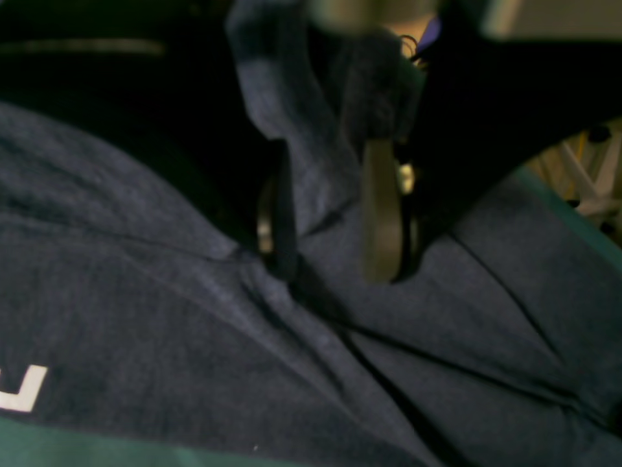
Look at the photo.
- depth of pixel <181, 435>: 175 millimeters.
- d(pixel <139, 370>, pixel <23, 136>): 104 millimeters.
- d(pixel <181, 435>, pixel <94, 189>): 121 millimeters.
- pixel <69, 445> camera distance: 163 millimeters.
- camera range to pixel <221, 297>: 162 millimeters.
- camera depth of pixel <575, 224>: 263 millimeters.
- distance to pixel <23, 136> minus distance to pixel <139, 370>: -30 millimeters.
